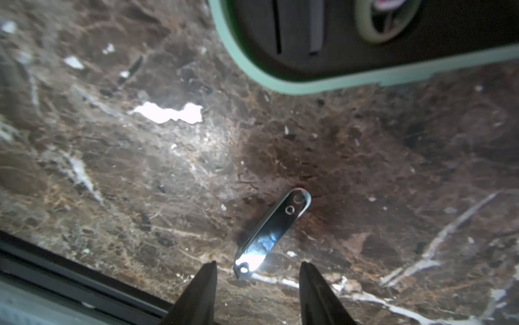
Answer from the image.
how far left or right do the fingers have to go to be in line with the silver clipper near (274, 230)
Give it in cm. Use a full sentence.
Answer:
The lateral offset of the silver clipper near (274, 230) from the gripper fingertips is 0.8cm right.
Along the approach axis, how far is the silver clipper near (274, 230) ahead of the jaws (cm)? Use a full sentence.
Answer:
The forward offset of the silver clipper near (274, 230) from the gripper's fingertips along the approach axis is 0.8cm.
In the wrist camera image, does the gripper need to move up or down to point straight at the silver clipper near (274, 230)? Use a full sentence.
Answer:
In my own camera frame, to point at the silver clipper near (274, 230) I have to go up.
